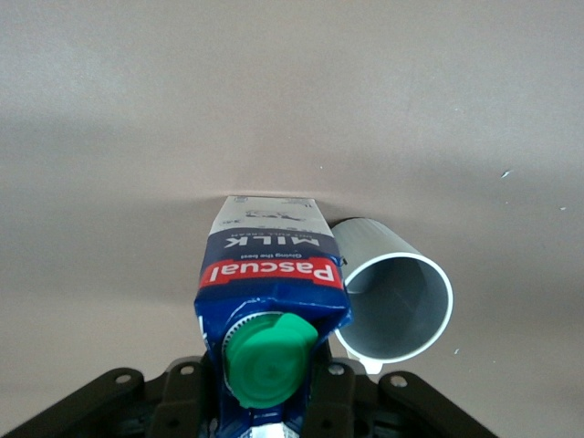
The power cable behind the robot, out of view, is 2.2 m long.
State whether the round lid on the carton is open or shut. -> Screwed shut
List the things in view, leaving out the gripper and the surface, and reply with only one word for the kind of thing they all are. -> Containers
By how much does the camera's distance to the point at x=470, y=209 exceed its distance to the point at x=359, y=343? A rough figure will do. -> 73 mm.
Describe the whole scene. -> A blue and white Pascual milk carton with a green cap sits between the black jaws of a gripper, its printed text upside down. Next to it is a pale, hollow cylinder that looks like a cup, with its open end facing the camera. Both are against a plain beige-grey surface with a few tiny specks on it.
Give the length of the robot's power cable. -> The power cable is 2.2 m long.
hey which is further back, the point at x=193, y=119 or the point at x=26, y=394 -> The point at x=26, y=394.
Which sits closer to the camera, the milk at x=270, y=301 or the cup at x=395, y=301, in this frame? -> The milk.
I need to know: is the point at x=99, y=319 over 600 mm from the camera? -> No.
